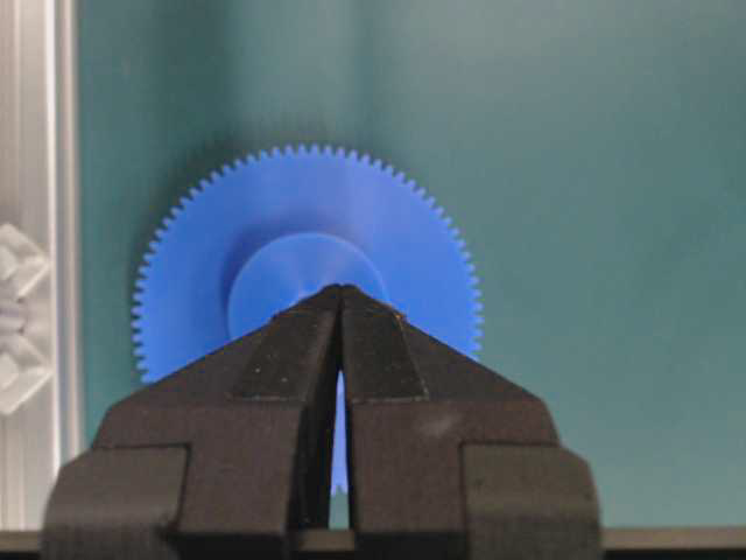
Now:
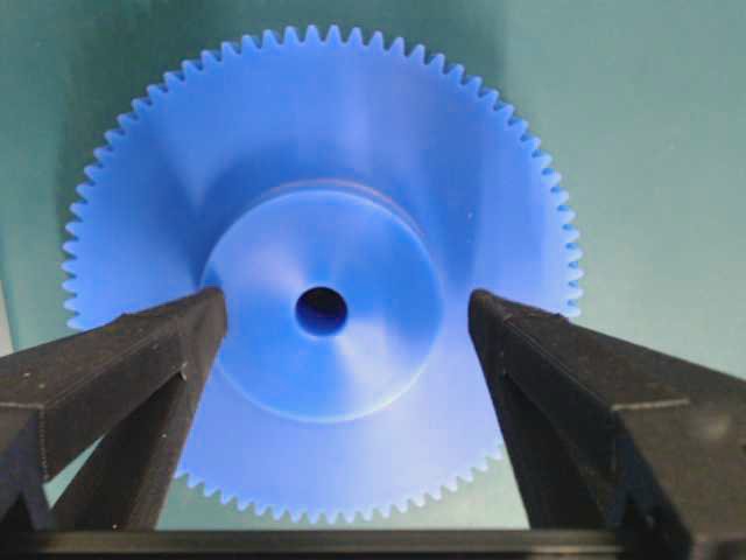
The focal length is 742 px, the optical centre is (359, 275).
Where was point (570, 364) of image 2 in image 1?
on the gripper
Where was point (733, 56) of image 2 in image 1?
[562, 195]
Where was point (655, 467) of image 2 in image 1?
on the gripper
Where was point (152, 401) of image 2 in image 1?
on the gripper
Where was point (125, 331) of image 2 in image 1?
on the gripper
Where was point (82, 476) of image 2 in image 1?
on the gripper
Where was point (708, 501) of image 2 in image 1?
on the gripper
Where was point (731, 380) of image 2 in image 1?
on the gripper
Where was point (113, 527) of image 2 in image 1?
on the gripper
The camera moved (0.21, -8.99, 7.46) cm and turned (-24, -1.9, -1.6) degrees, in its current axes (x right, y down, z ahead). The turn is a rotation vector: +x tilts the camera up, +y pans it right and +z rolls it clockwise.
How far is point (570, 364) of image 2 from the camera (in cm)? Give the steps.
In image 1: it moves with the camera, so can't triangulate
Depth by eye: about 11.2 cm
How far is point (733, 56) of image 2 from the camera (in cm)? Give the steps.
In image 1: (562, 195)
Lens distortion: small
Without the rotation = (562, 195) rotated by (24, 1.9, 1.6) degrees = (629, -151)
Disparity in y = -151 - 56 = -207 px
Pixels from centre = -151 - 275 = -426 px
Depth = (focal length * move down - pixels from centre * move ahead) / disparity = (742 * (-8.99) - (-426) * 7.46) / (-207) = (-6670.58 - (-3177.96)) / (-207) = -3492.62 / (-207) = 16.9 cm
